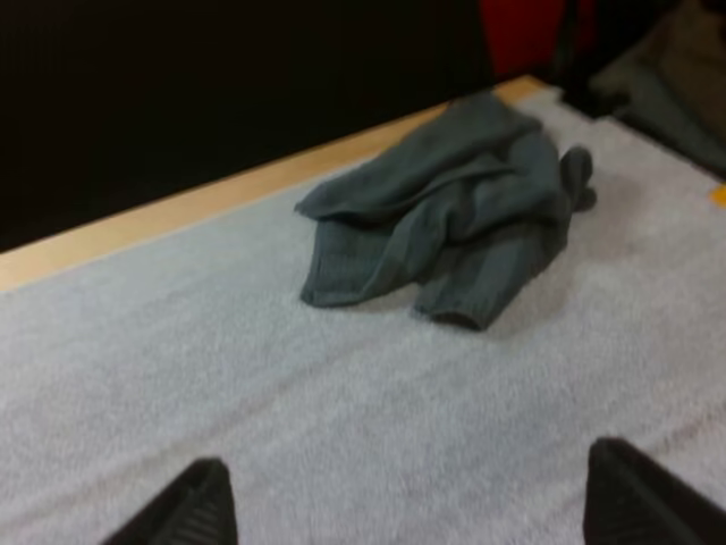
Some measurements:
**Determine whether the towel seen at (454, 227) is located at a distance greater than 900 millimeters from the camera.**
nope

**I'd like to know the distance between the towel seen at (454, 227) and the spot at pixel (144, 215).**
~273 millimeters

**Camera-to-spot at pixel (144, 215) range?**
~615 millimeters

